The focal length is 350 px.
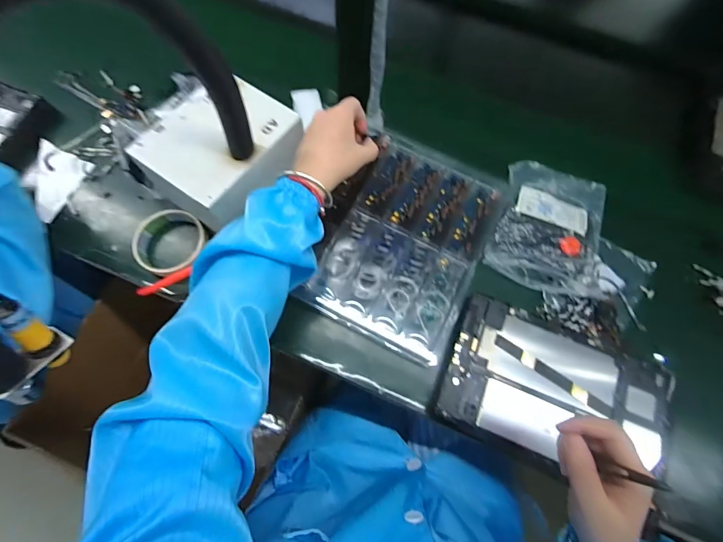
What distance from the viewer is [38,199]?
0.480m

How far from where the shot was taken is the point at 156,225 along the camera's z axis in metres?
0.466

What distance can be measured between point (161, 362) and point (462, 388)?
0.965ft

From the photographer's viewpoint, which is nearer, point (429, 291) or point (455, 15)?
point (429, 291)

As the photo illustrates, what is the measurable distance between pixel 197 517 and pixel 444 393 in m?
0.257

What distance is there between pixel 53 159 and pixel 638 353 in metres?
0.808

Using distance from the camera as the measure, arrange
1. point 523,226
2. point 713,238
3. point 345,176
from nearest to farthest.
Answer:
point 345,176, point 523,226, point 713,238

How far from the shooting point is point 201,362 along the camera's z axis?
27.8 cm

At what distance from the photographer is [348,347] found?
424 mm

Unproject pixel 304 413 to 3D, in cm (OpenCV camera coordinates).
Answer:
(-10.3, 25.9, 63.6)

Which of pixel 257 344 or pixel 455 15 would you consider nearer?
pixel 257 344

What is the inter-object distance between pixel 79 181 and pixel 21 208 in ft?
0.316

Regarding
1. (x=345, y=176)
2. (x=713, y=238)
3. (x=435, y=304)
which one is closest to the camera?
(x=345, y=176)

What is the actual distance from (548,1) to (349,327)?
127.4 cm

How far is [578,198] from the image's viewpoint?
0.492 meters

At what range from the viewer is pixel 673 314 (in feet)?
1.794

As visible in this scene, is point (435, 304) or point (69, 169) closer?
point (435, 304)

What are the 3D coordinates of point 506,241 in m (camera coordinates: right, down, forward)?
(0.193, -0.039, 0.467)

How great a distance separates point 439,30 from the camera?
903 millimetres

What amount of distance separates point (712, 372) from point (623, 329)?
234mm

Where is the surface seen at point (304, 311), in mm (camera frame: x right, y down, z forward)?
(-69, 49, 422)

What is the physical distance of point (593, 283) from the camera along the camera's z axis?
448 millimetres

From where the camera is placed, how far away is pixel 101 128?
0.520 metres
